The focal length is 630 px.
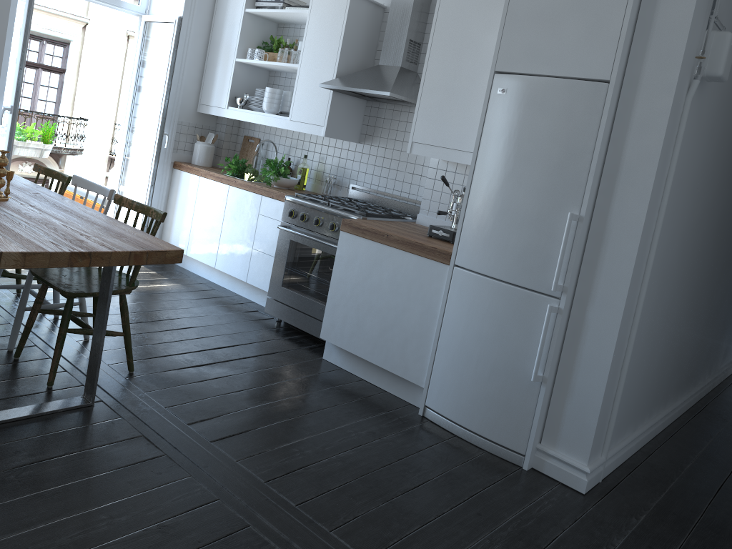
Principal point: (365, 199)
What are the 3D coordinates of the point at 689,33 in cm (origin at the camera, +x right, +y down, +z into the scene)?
(136, -70, 265)

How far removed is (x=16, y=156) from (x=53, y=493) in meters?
11.9

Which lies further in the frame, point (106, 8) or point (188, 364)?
point (106, 8)

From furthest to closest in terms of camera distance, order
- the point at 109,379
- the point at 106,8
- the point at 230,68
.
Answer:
the point at 106,8
the point at 230,68
the point at 109,379

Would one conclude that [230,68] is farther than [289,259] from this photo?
Yes

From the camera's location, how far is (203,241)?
5122 mm

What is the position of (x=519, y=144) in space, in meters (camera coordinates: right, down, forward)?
(0.73, -0.26, 3.00)

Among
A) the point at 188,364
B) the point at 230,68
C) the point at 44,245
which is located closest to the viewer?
the point at 44,245

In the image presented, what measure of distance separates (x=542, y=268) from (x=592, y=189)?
42 centimetres

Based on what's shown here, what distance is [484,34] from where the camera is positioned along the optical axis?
355cm

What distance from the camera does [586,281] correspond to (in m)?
2.85

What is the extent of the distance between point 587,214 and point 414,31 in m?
2.08

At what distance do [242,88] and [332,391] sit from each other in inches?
114

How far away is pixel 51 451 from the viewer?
233 cm

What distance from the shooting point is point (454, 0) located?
3.69m

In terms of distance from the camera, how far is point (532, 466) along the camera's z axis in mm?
2942

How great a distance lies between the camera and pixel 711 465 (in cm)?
338

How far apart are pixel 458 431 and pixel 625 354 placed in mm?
883

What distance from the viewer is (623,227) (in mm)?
2765

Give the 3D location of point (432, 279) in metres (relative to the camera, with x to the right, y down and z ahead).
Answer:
(0.35, 0.42, 3.30)

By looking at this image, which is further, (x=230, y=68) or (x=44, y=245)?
(x=230, y=68)

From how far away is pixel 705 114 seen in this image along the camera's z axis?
3107 millimetres

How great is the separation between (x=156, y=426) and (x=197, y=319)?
152cm
